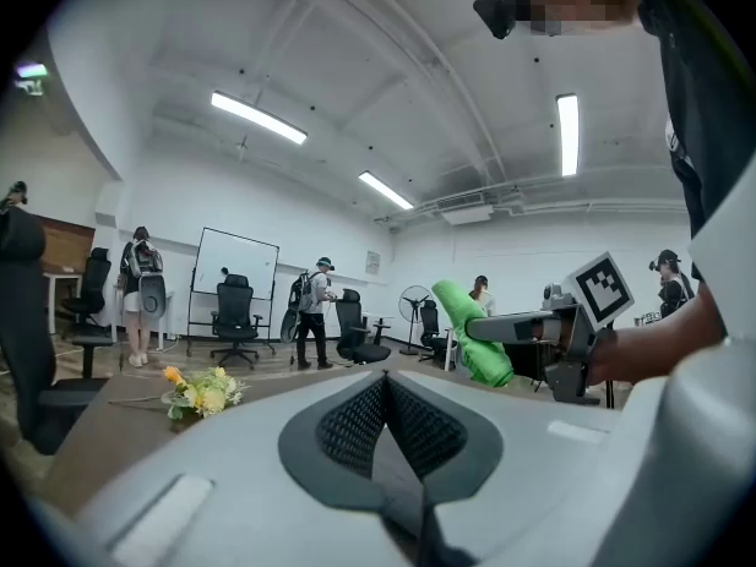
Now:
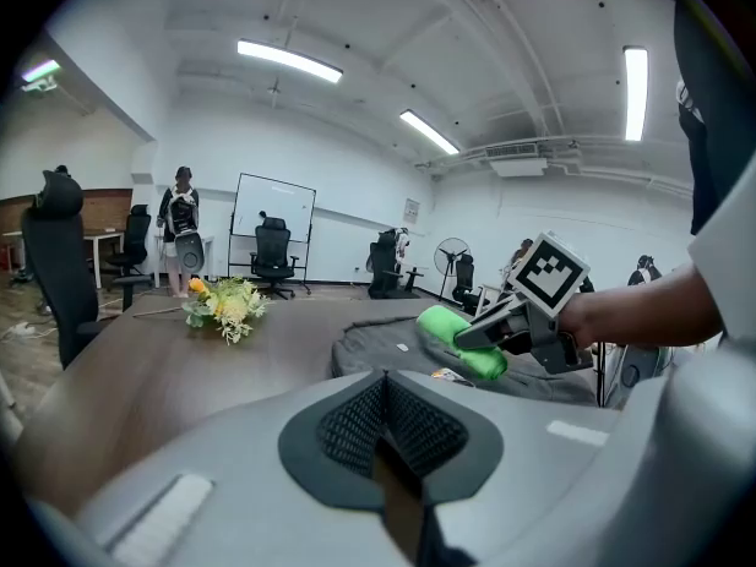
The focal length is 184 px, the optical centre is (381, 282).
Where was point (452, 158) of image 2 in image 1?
[408, 212]
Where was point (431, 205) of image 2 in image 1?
[391, 256]
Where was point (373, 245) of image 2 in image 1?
[338, 302]
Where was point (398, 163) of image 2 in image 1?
[358, 219]
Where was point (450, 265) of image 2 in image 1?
[415, 311]
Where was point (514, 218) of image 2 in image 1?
[468, 261]
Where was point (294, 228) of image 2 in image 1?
[257, 285]
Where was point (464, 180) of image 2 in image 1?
[420, 231]
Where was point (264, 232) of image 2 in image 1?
[225, 289]
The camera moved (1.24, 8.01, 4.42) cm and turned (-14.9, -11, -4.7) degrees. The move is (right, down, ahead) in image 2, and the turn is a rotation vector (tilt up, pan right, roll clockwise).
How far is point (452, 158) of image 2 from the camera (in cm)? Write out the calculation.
Same point in image 1: (408, 212)
Lens distortion: too large to triangulate
Estimated depth ≈ 309.2 cm
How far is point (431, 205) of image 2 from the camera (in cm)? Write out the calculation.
Same point in image 1: (391, 256)
Lens distortion: small
Without the rotation = (391, 256) rotated by (14.9, 11, 4.7) degrees = (434, 205)
Shift in x = 434 - 431 = 3 px, too small to triangulate
Estimated depth ≈ 441.0 cm
